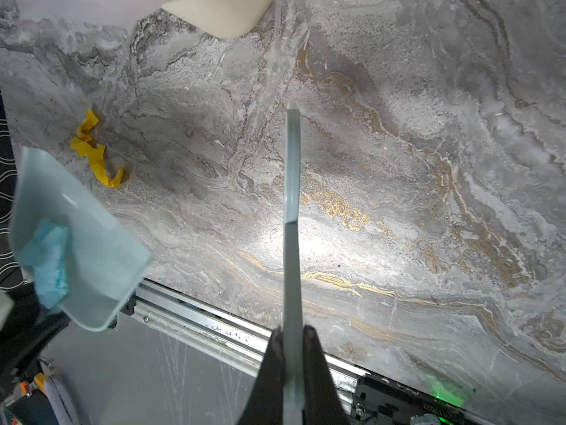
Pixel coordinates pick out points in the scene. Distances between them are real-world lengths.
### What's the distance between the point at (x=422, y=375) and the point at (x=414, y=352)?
Roughly 2.8 centimeters.

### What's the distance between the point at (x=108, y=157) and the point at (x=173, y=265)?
Roughly 20.3 centimeters.

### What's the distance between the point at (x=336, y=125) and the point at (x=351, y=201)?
Roughly 8.0 centimeters.

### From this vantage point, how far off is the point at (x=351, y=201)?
Roughly 26.8 centimeters.

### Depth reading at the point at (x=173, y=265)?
Roughly 40.8 centimeters.

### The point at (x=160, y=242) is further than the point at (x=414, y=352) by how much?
Roughly 12.8 centimeters.

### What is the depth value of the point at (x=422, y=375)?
Roughly 28.1 centimeters.

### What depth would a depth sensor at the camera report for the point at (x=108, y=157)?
Roughly 40.9 centimeters.

